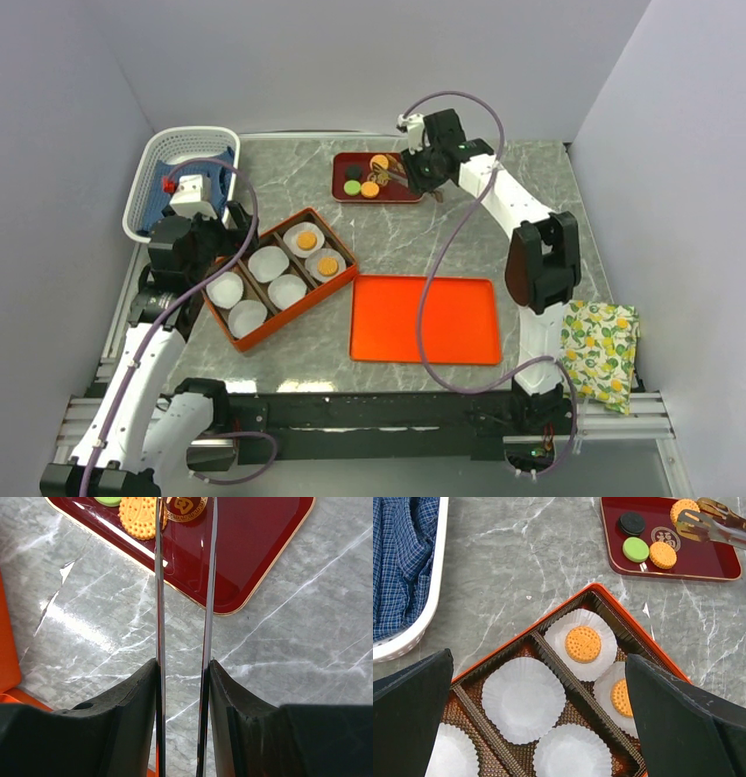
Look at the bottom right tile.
which farther the spot at 461,579 or the black cookie at pixel 631,524 ... The black cookie at pixel 631,524
farther from viewpoint the spot at 493,740 vs the spot at 667,499 ... The spot at 667,499
the spot at 493,611 or the spot at 528,730 farther away ... The spot at 493,611
nearer of the spot at 482,533 and the spot at 733,774 ... The spot at 733,774
